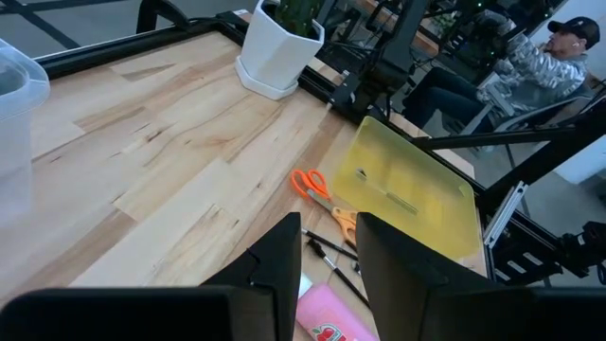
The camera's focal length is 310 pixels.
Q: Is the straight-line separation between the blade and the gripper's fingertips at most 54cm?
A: Yes.
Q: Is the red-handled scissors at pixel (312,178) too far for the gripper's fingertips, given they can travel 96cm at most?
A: No.
